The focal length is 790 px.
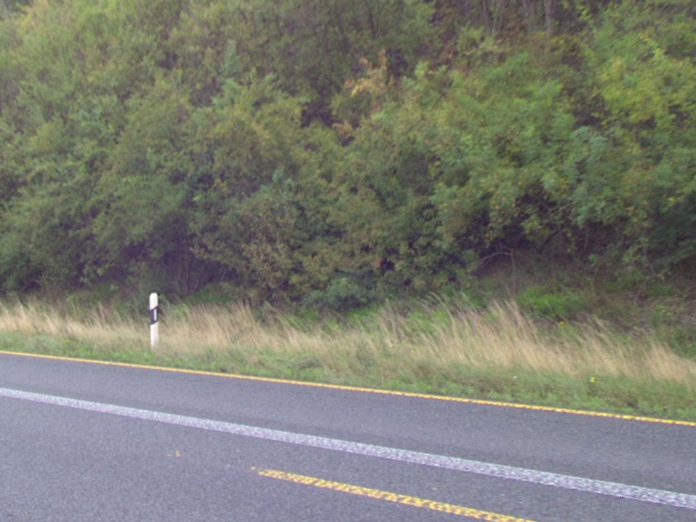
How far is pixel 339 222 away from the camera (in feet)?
46.6

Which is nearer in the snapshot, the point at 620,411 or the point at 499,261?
the point at 620,411

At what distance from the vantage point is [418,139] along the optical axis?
13.6m

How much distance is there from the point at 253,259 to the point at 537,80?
20.6 feet

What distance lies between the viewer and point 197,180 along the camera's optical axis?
53.0 ft

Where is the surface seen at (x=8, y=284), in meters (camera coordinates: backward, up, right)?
(-18.88, -0.59, -8.61)

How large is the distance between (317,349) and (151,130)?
8.15 meters

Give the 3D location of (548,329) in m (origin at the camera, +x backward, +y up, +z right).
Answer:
(-12.01, -0.94, 2.78)

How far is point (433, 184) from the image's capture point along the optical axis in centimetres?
1391

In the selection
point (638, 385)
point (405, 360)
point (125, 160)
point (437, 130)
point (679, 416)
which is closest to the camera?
point (679, 416)

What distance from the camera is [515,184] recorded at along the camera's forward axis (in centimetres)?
1226

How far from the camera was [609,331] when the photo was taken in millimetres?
11883

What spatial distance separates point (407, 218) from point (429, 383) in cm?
436

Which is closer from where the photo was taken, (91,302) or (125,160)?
(125,160)

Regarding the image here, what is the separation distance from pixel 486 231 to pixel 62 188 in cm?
942

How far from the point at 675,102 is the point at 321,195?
19.6ft

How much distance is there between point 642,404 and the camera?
28.2 feet

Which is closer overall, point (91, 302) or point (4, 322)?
point (4, 322)

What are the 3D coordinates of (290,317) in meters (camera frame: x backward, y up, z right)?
(-14.06, -0.98, -1.04)

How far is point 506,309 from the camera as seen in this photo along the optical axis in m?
12.7

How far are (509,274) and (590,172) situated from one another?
6.28ft

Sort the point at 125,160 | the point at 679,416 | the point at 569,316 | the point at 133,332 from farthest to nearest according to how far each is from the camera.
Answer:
the point at 125,160, the point at 133,332, the point at 569,316, the point at 679,416

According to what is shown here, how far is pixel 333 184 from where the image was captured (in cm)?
1525
